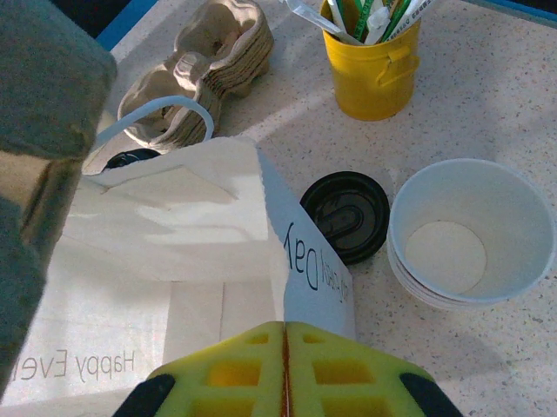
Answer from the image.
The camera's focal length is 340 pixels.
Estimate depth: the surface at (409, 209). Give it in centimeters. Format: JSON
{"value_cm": 24}

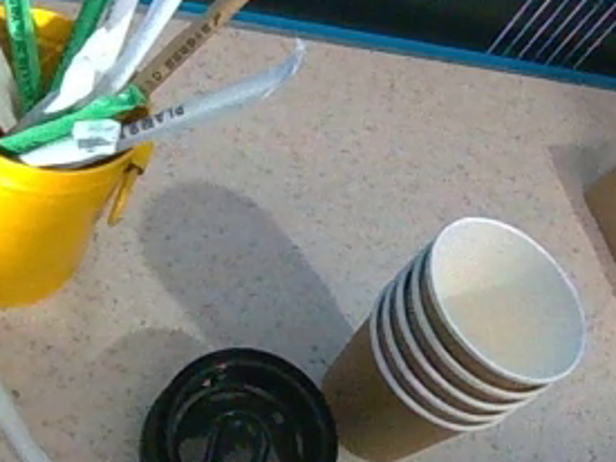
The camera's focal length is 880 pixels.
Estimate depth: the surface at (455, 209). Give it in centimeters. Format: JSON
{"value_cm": 64}

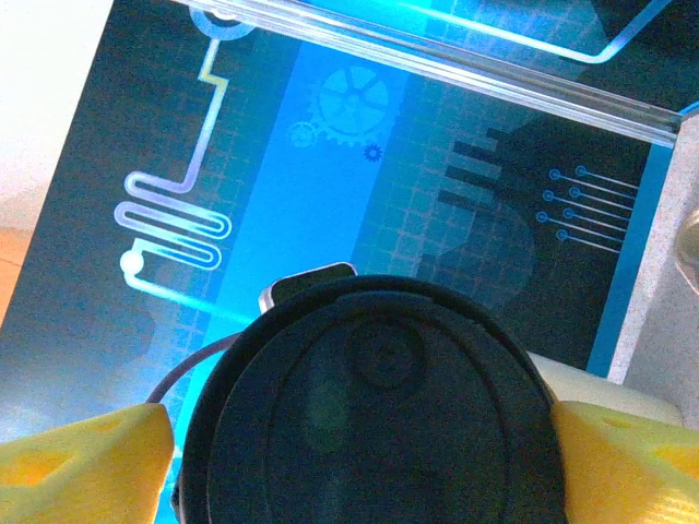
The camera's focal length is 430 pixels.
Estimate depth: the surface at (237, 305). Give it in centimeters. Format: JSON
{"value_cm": 71}

